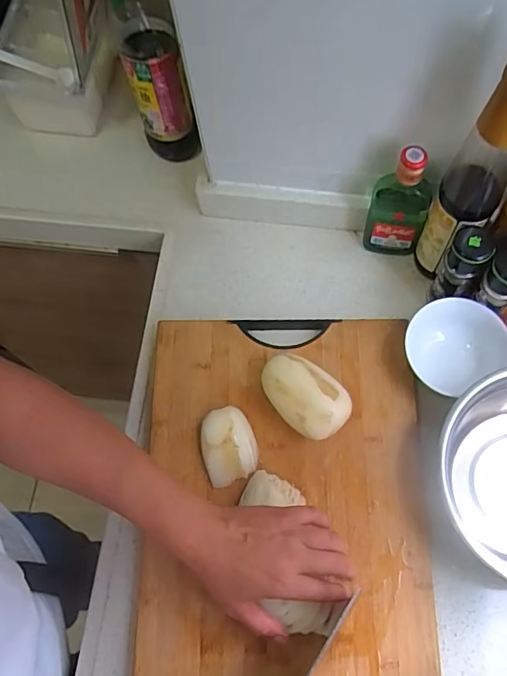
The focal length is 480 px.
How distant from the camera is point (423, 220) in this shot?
0.551m

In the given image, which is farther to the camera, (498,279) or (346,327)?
(346,327)

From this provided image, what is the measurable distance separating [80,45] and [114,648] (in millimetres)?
632

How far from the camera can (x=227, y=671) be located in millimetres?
390

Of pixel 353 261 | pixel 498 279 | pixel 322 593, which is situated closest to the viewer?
pixel 322 593

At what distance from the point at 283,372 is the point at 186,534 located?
17.5cm

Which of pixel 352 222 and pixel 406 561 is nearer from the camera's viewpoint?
pixel 406 561

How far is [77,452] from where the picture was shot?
371 mm

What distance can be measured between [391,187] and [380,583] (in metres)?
0.411

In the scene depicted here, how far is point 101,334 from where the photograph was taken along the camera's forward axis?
96.5 centimetres

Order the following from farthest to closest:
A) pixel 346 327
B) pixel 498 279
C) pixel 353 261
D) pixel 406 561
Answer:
pixel 353 261, pixel 346 327, pixel 498 279, pixel 406 561

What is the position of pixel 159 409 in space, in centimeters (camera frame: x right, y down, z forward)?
(-9.5, 7.7, 50.6)

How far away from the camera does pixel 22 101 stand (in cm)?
68.2

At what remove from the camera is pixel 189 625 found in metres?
0.411

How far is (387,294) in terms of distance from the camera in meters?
0.575

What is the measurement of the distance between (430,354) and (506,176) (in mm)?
182

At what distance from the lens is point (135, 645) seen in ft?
1.363

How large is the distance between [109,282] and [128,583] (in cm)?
49.1

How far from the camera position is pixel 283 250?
0.609 metres

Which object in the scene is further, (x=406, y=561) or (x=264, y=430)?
(x=264, y=430)

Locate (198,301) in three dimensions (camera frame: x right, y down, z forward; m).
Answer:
(-0.060, -0.037, 0.585)

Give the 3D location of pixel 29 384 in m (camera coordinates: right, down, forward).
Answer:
(-0.164, 0.038, 0.377)

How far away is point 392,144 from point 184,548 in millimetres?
451
